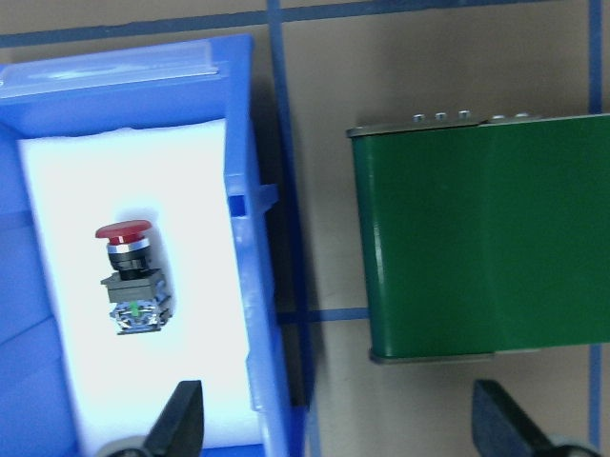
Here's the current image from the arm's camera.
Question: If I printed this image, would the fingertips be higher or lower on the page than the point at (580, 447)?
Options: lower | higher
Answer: higher

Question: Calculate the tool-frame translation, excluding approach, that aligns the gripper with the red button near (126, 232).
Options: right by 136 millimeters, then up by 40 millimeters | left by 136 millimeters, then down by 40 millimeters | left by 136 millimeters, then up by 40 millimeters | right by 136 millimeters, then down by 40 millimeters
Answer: left by 136 millimeters, then up by 40 millimeters

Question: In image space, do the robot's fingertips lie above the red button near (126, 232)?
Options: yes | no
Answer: no

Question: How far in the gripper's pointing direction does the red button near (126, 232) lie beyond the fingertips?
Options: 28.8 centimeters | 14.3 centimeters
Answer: 14.3 centimeters

